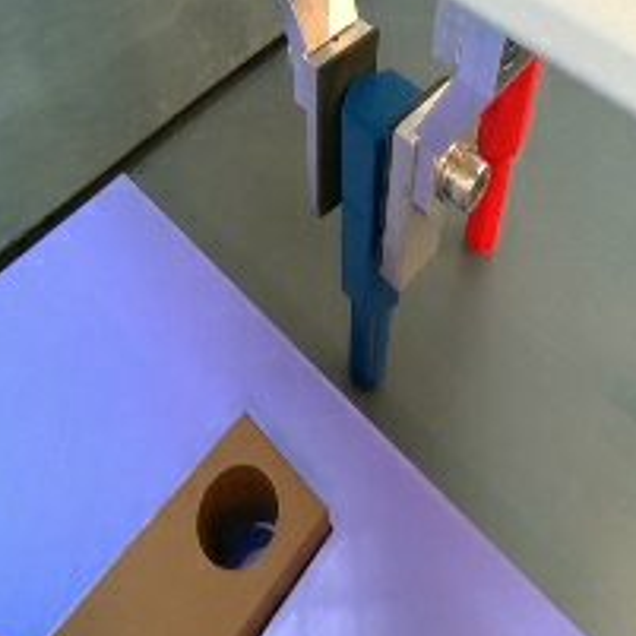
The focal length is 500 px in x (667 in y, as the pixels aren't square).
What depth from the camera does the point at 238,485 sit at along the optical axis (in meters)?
0.129

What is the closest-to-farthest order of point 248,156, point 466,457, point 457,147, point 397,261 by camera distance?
1. point 457,147
2. point 397,261
3. point 466,457
4. point 248,156

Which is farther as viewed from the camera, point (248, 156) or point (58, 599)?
point (248, 156)

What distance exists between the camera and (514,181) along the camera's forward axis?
0.833 ft

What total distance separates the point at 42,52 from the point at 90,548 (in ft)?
0.699

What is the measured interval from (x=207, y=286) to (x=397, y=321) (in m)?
0.090

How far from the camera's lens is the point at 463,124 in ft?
0.343

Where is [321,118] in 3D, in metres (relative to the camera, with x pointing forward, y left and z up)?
(0.136, -0.001, 0.041)

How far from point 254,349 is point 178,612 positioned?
6.0cm

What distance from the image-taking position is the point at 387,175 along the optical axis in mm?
131

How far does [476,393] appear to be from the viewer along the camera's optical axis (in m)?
0.198

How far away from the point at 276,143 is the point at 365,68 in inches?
5.74

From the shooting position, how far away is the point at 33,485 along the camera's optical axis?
5.33 inches

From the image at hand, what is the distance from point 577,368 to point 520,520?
5.8 centimetres

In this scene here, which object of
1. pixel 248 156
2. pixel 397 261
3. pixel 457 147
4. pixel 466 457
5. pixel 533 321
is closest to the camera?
pixel 457 147

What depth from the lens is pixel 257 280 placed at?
0.776ft

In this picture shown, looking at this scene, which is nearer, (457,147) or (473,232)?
(457,147)

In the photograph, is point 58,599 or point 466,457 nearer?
point 58,599

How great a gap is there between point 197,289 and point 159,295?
0.041ft

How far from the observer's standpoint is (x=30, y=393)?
14.9cm

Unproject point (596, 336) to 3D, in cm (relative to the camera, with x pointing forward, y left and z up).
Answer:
(20.6, -11.9, -0.6)

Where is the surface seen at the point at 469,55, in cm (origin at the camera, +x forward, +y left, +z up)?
(9.5, -3.0, 3.9)

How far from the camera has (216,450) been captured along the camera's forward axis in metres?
0.125
